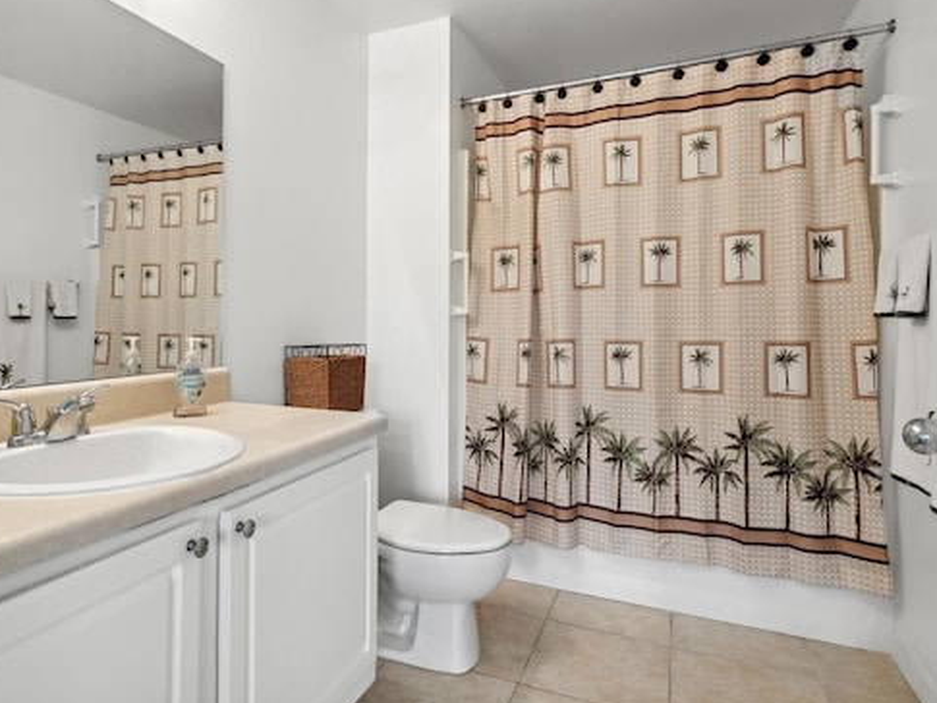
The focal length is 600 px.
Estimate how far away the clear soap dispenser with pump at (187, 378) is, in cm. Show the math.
Opposite edges: (189, 338), (189, 417)
True size ≈ 20.9 cm
Size in pixels = 417 − 338 = 79 px
Depth = focal length × true size / size in pixels = 600 × 20.9 / 79 = 158.7 cm
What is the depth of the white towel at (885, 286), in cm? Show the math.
Opposite edges: (890, 247), (883, 316)
True size ≈ 20.8 cm
Size in pixels = √((890 − 883)² + (316 − 247)²) = 69 px
Depth = focal length × true size / size in pixels = 600 × 20.8 / 69 = 180.9 cm
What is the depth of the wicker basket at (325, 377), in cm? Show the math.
Opposite edges: (283, 377), (366, 377)
True size ≈ 28.6 cm
Size in pixels = 366 − 283 = 83 px
Depth = focal length × true size / size in pixels = 600 × 28.6 / 83 = 206.7 cm
